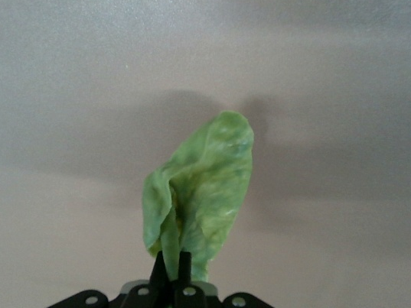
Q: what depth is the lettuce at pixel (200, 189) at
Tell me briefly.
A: Approximately 5.9 inches.
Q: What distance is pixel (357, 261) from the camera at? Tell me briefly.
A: Estimated at 9.9 inches.
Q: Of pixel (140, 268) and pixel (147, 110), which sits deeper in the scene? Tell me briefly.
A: Pixel (140, 268) lies farther out.
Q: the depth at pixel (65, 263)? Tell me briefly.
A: Approximately 11.9 inches.
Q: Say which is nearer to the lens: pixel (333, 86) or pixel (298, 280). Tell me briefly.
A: Pixel (333, 86) is closest.
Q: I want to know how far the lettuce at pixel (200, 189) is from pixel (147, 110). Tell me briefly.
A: It comes to 3.4 inches.
